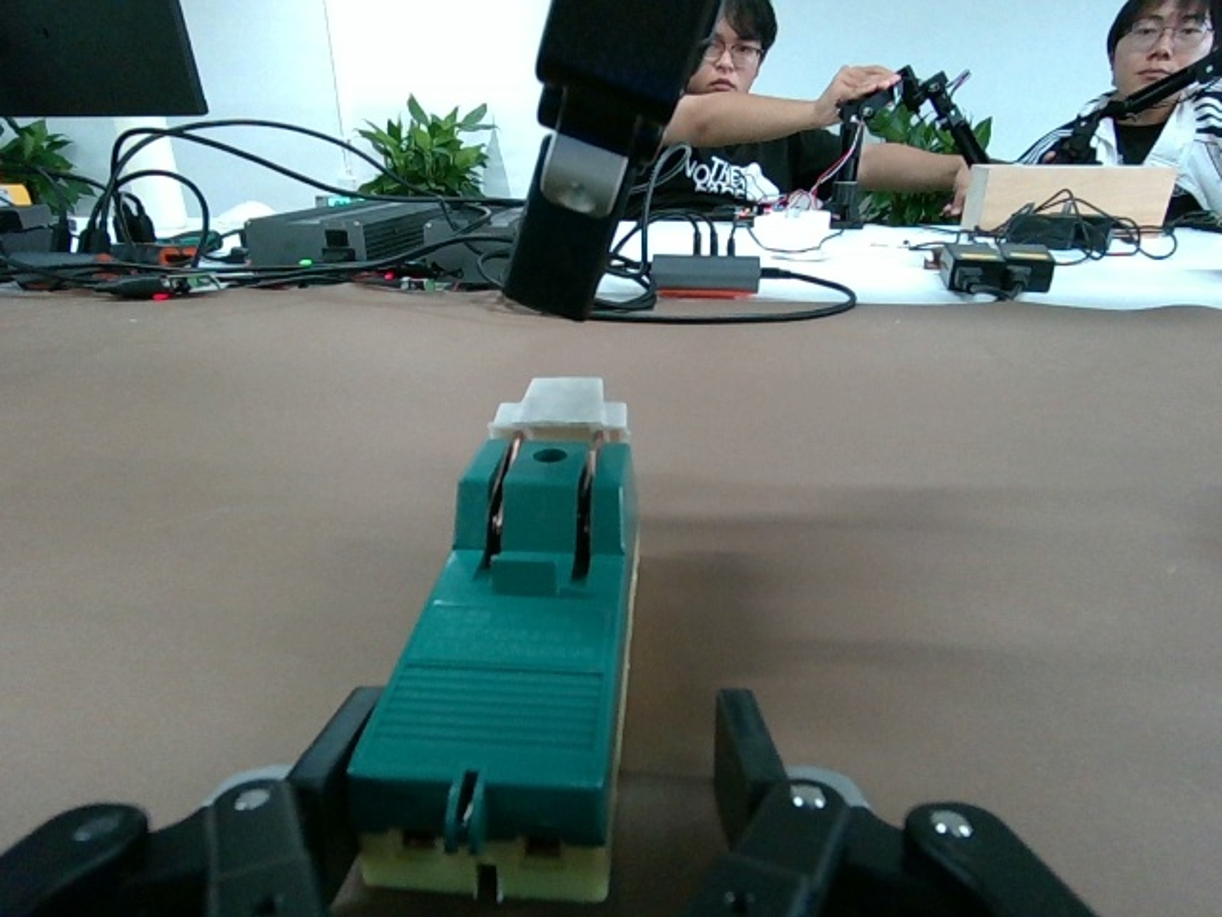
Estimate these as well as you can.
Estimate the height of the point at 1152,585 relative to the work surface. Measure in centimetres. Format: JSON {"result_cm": 0.0}
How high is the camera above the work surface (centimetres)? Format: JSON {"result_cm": 12.6}
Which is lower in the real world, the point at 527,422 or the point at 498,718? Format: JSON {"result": "point at 498,718"}
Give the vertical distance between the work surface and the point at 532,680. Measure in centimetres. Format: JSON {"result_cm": 3.2}
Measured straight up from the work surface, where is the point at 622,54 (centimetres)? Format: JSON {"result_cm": 14.2}
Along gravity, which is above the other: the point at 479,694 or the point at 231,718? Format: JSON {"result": "point at 479,694"}
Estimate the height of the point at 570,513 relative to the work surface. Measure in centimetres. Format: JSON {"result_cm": 4.3}
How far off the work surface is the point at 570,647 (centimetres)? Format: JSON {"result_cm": 3.2}
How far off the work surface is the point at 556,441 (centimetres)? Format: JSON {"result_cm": 4.9}
